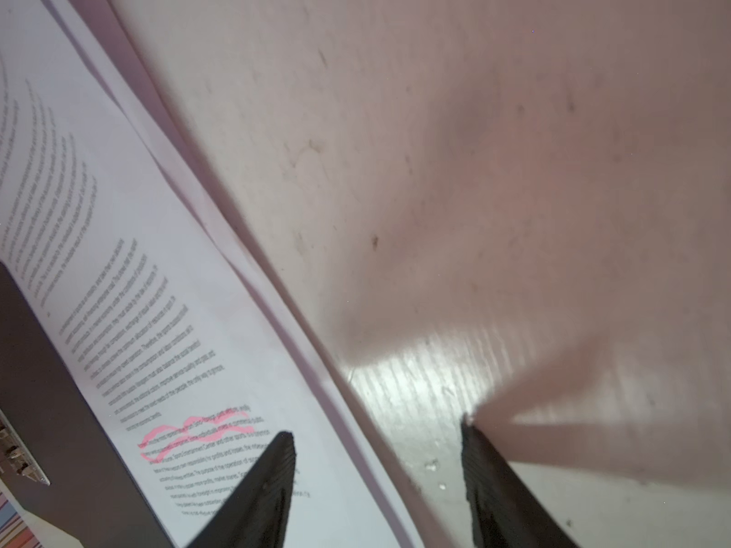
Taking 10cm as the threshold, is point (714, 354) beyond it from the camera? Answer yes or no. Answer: no
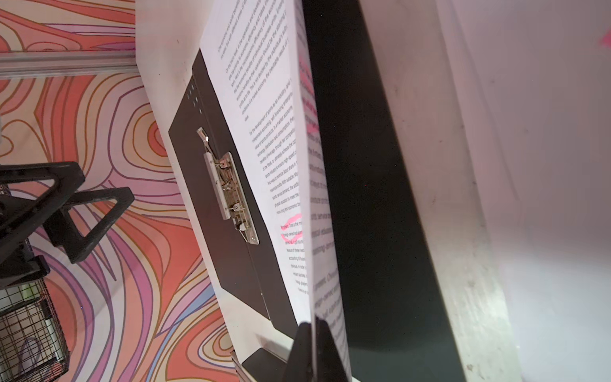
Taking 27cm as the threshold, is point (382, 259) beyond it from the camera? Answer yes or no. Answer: no
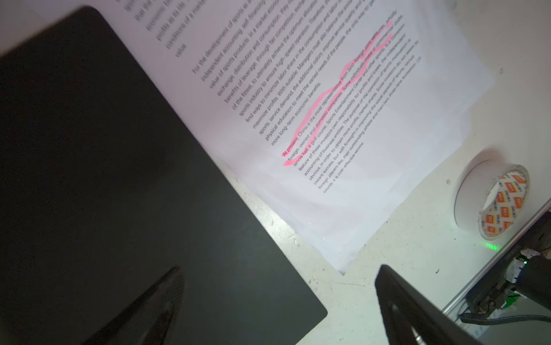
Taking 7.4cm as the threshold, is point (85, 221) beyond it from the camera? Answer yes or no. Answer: yes
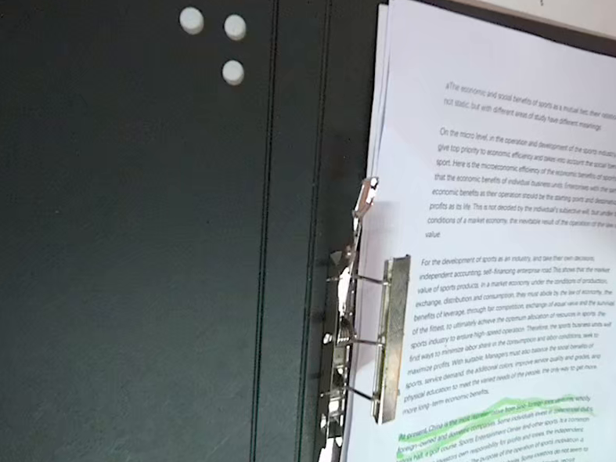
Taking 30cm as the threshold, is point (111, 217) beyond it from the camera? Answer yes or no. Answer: no
